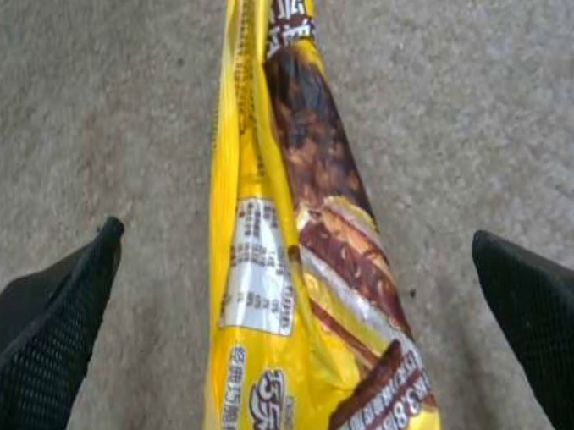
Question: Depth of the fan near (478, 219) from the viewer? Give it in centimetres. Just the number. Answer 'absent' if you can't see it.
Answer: absent

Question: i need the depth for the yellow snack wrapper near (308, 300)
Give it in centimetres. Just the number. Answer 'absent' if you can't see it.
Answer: 12.3

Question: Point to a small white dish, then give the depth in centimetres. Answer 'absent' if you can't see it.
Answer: absent

